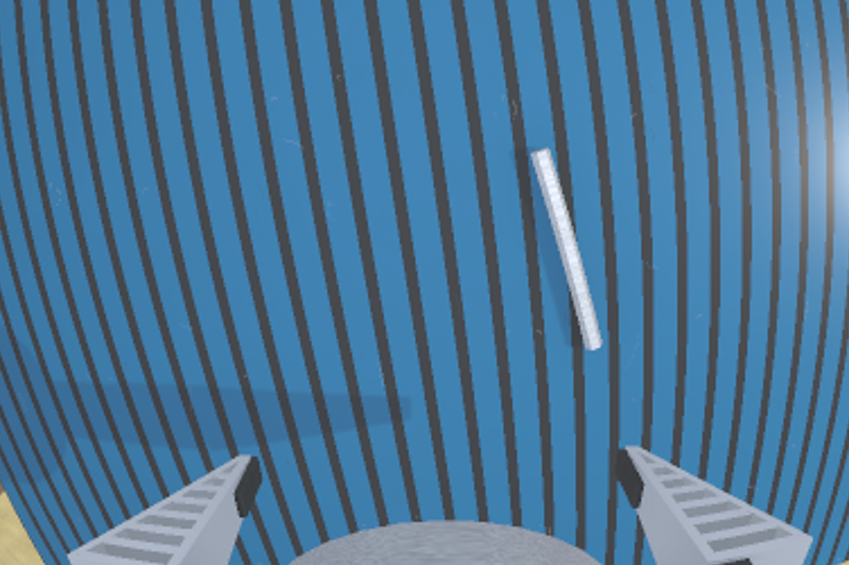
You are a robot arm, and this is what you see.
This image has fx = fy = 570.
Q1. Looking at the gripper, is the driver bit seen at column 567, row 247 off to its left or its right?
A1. The driver bit seen at column 567, row 247? right.

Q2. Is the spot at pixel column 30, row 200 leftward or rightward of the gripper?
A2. For the spot at pixel column 30, row 200, it's left.

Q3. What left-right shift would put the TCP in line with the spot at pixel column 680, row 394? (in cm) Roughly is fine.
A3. Looks like 9cm to the right.

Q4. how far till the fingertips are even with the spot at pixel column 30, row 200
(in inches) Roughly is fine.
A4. About 2in.

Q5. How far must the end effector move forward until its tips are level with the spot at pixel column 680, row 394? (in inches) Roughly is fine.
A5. 2in.

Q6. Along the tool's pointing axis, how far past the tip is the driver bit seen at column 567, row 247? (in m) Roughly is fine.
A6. Roughly 0.04m ahead of the tips.

